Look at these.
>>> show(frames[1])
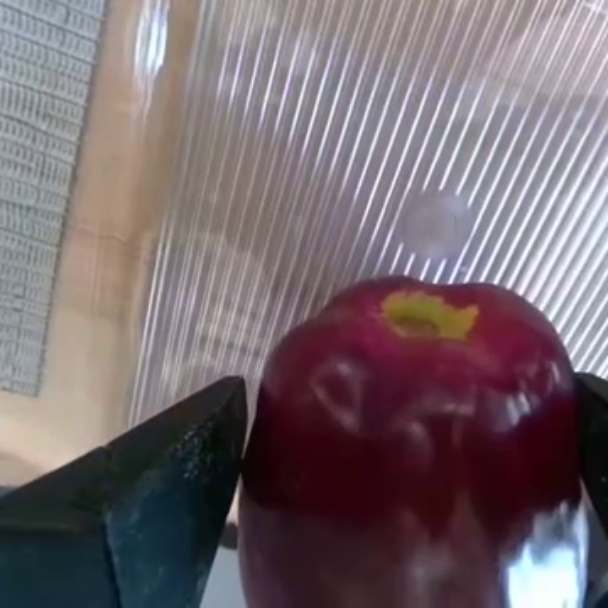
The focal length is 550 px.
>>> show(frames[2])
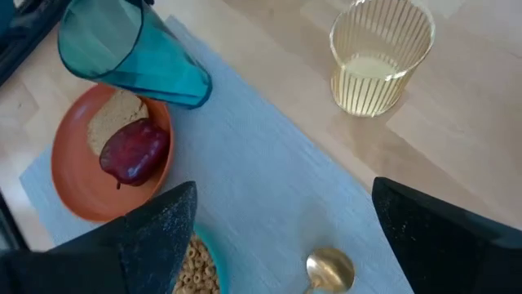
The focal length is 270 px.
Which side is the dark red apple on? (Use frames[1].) right
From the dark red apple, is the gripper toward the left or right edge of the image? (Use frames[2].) right
